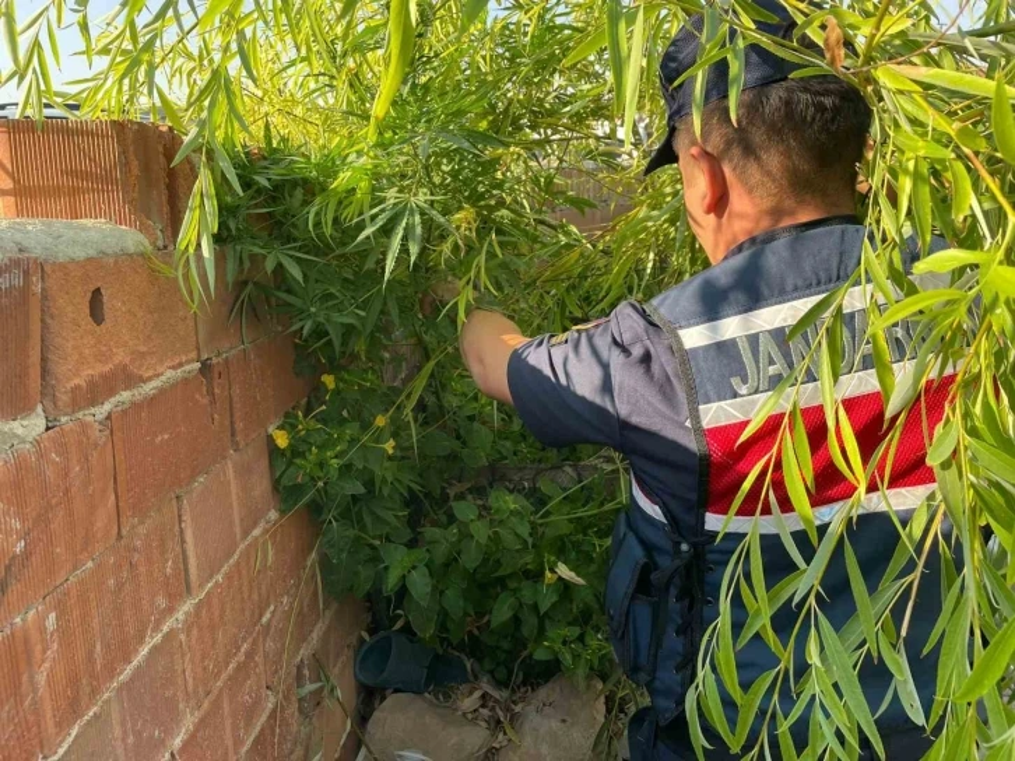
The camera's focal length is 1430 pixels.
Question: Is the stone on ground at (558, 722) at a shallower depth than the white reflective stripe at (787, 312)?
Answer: no

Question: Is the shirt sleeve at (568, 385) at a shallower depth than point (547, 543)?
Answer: yes

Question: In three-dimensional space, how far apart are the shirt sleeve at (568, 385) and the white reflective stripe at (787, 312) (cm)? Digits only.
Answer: 28.3

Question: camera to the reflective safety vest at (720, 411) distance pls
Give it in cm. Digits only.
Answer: 164.2

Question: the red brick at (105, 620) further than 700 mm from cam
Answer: yes

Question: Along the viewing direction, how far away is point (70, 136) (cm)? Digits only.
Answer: 160.7

